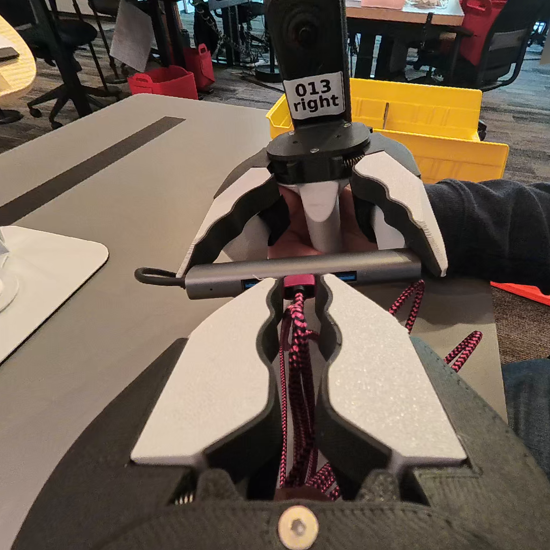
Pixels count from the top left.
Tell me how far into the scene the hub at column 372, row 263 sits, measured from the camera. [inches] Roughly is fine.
6 inches
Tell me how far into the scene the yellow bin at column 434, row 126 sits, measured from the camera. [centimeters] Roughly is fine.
53 centimeters
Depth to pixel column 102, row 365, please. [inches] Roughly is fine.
11 inches
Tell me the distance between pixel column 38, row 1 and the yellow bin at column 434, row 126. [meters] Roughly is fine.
2.45 meters
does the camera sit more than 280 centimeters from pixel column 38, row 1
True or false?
false
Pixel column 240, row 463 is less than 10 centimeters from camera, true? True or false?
true
